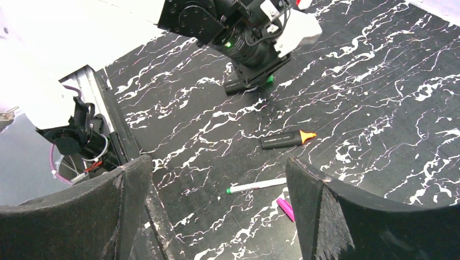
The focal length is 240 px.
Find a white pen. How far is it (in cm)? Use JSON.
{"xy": [272, 182], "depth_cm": 40.7}
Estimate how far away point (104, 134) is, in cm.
54.0
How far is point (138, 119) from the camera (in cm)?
54.6
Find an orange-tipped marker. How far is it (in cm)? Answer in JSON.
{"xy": [293, 138], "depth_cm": 42.9}
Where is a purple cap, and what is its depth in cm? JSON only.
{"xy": [283, 204], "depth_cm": 38.5}
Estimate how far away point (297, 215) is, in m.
0.12
